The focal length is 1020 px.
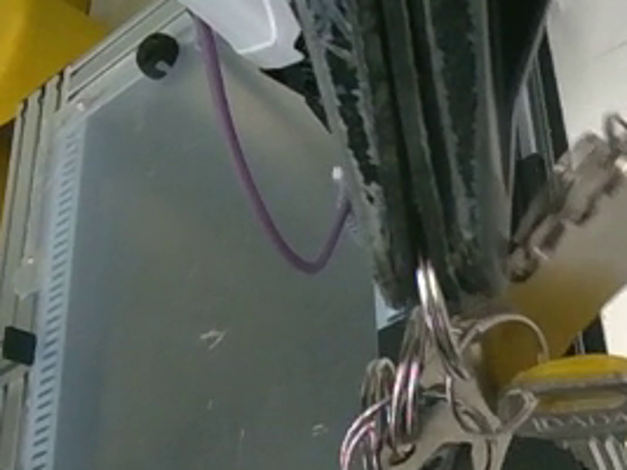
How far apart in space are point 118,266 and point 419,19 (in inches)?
30.67

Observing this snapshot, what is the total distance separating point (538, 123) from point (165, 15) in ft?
1.540

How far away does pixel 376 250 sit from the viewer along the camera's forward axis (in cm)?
12.2

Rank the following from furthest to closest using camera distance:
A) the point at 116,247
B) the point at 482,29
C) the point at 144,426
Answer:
the point at 116,247 → the point at 144,426 → the point at 482,29

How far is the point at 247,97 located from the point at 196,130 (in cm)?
5.9

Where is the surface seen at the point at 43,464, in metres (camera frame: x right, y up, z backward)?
(-0.201, -0.179, -0.841)

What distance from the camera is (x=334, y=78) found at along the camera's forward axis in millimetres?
118

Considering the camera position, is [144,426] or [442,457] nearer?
[442,457]

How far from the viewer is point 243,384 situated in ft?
2.302

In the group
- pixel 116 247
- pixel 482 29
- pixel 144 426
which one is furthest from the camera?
pixel 116 247

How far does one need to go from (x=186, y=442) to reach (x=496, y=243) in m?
0.625

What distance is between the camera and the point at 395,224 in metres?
0.121

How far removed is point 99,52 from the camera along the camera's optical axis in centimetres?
104.5

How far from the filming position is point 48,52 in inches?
98.72

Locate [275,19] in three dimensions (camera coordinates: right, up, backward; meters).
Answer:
(-0.015, 0.104, -0.529)

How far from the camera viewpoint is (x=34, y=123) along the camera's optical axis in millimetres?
1089

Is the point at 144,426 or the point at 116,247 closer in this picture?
the point at 144,426

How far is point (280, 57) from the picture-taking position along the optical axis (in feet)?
1.748

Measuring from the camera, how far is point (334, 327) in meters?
0.655

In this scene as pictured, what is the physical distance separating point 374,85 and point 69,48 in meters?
2.521

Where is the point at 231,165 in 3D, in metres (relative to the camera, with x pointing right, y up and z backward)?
(-0.056, 0.050, -0.812)

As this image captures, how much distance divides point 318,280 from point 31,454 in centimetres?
31.4
